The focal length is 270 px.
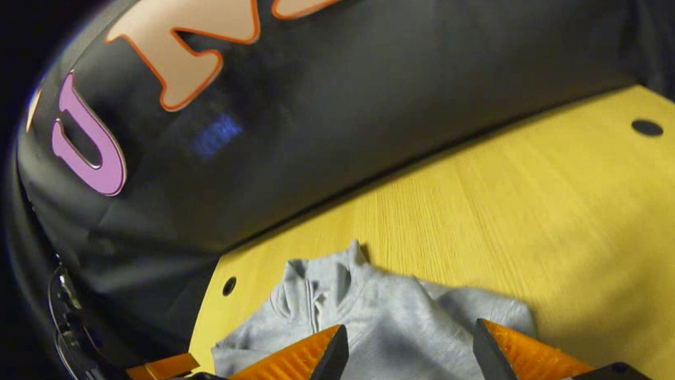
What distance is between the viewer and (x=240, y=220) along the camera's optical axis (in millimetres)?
513

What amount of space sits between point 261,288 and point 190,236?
0.231m

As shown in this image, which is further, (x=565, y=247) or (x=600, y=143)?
(x=600, y=143)

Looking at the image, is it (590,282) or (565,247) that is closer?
(590,282)

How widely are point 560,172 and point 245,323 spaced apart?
534 mm

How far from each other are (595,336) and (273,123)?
18.62 inches

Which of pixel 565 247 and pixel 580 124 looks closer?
pixel 565 247

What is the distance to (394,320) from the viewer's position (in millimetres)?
214

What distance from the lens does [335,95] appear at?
0.347 m

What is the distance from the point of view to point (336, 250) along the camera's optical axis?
39.9 cm

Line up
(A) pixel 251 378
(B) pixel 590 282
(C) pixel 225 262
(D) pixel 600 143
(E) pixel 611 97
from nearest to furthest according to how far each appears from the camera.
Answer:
(A) pixel 251 378 → (B) pixel 590 282 → (D) pixel 600 143 → (E) pixel 611 97 → (C) pixel 225 262

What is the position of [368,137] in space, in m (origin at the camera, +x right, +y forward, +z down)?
(0.043, 0.383, -0.088)

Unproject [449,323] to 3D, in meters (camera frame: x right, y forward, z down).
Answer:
(0.087, 0.177, 0.124)

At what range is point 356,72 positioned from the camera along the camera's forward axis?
1.064 ft

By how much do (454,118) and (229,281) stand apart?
1.918ft

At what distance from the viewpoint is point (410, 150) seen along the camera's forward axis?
39.0cm

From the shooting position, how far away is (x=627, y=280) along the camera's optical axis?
0.356ft

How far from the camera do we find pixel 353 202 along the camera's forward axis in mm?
474

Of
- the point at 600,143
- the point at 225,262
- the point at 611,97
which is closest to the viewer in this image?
the point at 600,143

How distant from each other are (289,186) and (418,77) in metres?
0.281

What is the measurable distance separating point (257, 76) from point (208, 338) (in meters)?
0.565

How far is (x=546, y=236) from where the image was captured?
203 millimetres

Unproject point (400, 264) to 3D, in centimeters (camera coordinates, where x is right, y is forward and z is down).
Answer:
(7.4, 30.4, 10.2)
